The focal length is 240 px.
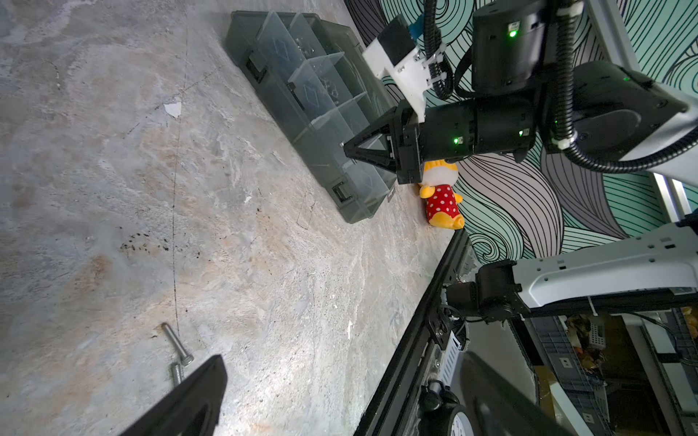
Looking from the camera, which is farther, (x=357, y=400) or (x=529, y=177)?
(x=529, y=177)

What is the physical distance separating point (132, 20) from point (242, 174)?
181mm

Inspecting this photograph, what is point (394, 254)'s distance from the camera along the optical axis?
0.457 metres

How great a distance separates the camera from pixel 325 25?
473 millimetres

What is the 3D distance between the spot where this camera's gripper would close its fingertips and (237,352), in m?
0.179

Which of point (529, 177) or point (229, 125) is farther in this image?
point (529, 177)

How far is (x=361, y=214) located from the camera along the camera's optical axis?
371mm

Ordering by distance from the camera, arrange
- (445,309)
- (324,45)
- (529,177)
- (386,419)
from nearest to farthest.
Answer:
(386,419) → (324,45) → (445,309) → (529,177)

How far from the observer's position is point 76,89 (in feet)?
0.678

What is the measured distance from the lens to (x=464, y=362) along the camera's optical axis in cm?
9.2

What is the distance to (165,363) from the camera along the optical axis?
19.2 cm

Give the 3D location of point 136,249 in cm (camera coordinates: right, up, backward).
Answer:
(-17.2, -2.1, -20.2)

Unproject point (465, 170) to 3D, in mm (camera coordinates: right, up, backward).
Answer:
(347, 139, -703)

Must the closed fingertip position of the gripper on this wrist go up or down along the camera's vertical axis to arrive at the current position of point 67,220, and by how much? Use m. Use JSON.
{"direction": "up", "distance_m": 0.052}

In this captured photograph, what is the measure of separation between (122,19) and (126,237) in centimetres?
21.7

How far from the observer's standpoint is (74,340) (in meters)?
0.164

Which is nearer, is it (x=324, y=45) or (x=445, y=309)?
(x=324, y=45)

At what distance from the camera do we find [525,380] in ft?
2.354

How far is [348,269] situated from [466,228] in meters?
0.543

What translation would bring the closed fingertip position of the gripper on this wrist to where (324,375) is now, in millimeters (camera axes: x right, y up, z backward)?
(-24, -116, -189)

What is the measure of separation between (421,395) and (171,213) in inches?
16.05

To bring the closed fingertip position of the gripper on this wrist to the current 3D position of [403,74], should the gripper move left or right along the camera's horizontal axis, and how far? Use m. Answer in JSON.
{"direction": "right", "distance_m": 0.052}

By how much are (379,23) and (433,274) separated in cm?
64.8

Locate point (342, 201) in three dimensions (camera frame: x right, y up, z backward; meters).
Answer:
(-0.004, 0.029, -0.375)

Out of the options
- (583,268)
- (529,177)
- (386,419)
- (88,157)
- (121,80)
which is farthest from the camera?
(529,177)

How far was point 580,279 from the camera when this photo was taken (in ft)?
1.169

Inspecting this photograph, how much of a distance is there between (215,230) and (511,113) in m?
0.304
